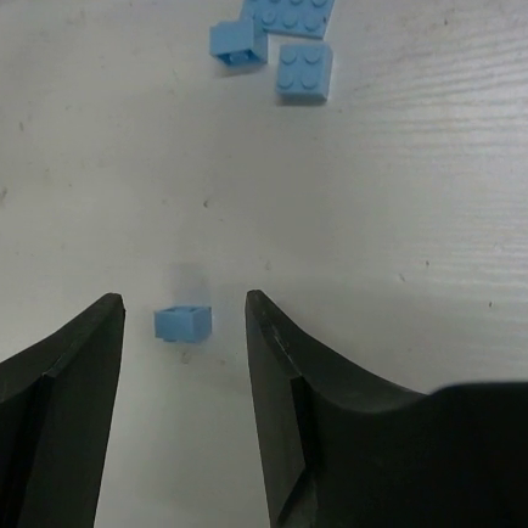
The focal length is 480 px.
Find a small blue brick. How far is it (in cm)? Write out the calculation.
Pixel: (181, 324)
Endpoints: (155, 324), (211, 324)
Apparent size = 211 − 155 = 56 px
Real size ≈ 2.1 cm
Depth = focal length × real size / apparent size = 480 × 2.1 / 56 = 18.0 cm
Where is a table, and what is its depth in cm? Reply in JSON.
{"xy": [419, 247], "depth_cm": 15.1}
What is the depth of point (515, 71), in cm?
13.8
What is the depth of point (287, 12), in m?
0.163
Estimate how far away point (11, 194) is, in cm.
22.8
